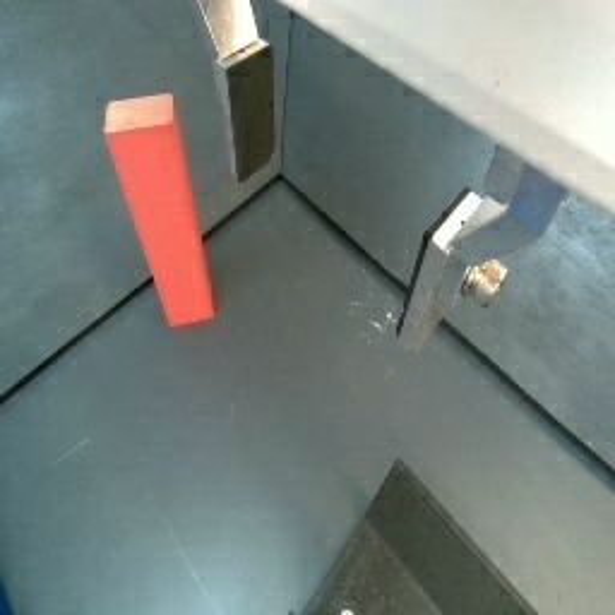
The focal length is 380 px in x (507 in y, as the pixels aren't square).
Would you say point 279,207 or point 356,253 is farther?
point 279,207

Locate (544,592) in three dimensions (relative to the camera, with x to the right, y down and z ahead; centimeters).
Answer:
(16.1, 14.0, 24.6)

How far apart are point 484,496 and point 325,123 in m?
0.300

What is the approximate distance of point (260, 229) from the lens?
399mm

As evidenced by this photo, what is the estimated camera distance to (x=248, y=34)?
13.9 centimetres

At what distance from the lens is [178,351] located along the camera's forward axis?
12.96 inches

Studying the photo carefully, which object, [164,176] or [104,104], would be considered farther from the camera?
[104,104]

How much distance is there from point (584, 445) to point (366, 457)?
0.169 metres

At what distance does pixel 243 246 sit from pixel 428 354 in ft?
0.646

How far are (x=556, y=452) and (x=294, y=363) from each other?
0.697 ft

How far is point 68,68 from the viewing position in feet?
1.026

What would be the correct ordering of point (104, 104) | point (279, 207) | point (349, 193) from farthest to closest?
point (279, 207) → point (349, 193) → point (104, 104)

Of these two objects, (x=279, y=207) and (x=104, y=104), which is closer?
(x=104, y=104)

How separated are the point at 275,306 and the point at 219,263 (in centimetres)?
7.0

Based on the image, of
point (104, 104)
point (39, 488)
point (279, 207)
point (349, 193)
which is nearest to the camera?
point (39, 488)

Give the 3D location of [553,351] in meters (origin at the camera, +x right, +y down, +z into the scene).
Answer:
(0.199, 0.025, 0.292)

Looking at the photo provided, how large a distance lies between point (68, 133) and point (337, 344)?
10.50 inches

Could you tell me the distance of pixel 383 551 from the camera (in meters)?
0.251

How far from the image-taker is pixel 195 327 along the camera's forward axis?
0.341 metres

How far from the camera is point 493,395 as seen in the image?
31.2cm

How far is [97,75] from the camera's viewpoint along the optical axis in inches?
12.75

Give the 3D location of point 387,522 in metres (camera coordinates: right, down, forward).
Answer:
(0.059, 0.107, 0.252)

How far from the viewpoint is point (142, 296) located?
1.171 ft
